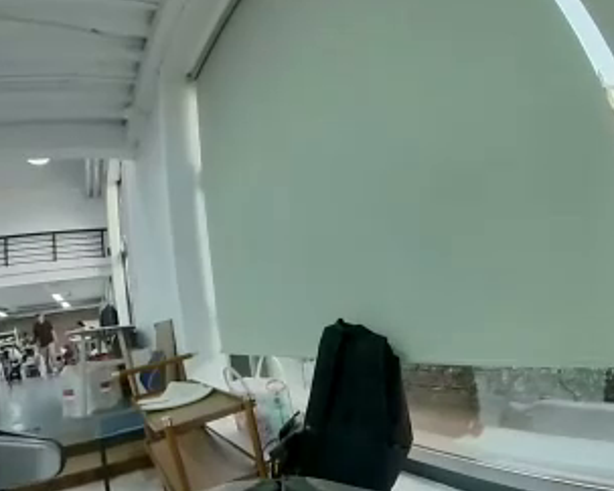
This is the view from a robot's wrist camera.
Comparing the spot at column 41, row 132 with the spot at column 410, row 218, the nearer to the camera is the spot at column 410, row 218.
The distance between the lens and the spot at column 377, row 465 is 58.2cm.
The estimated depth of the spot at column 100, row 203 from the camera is 638.9cm.
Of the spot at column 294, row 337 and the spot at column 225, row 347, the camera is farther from the spot at column 225, row 347.
